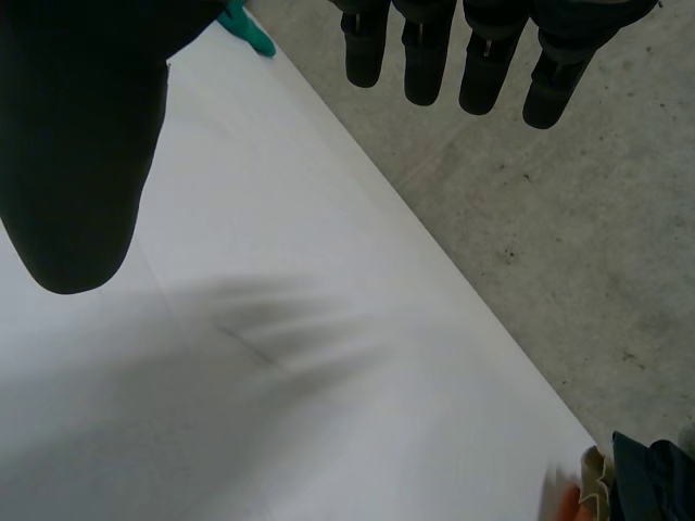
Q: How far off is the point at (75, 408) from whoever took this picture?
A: about 14.7 cm
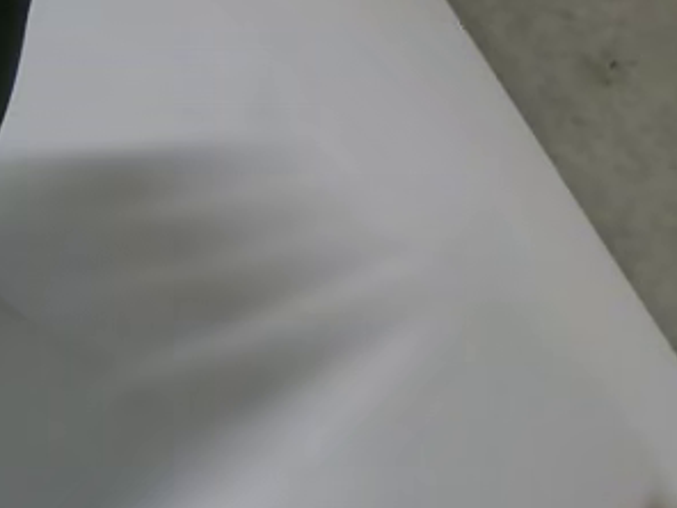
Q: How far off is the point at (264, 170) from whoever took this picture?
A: about 32.4 cm
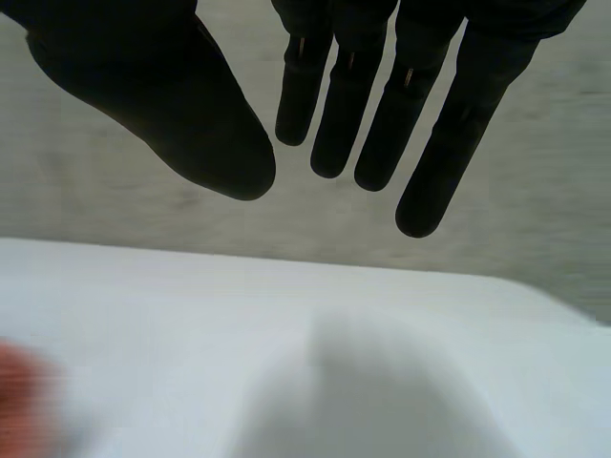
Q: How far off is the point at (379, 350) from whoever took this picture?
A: about 24.2 cm
